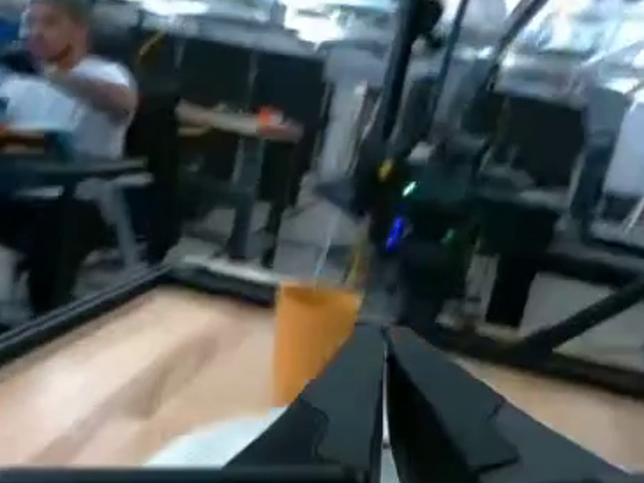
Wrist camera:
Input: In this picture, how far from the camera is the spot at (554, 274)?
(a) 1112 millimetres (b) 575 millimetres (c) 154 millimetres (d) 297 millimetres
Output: a
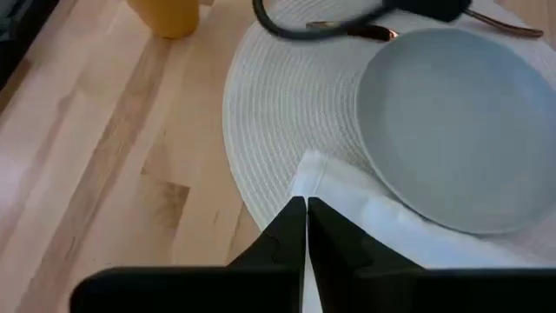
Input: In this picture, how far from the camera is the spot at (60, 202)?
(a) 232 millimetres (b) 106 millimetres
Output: a
